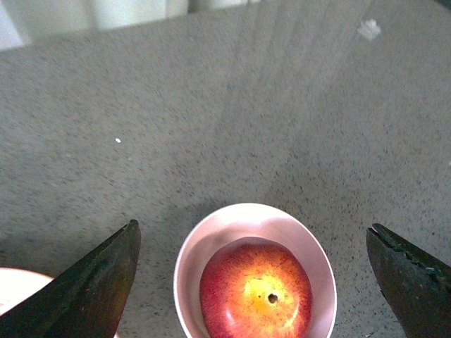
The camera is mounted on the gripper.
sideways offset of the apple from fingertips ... 1.0 cm right
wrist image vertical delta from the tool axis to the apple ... 7.7 cm down
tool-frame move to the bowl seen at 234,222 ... 0.1 cm left, then 7.8 cm down, then 9.9 cm forward
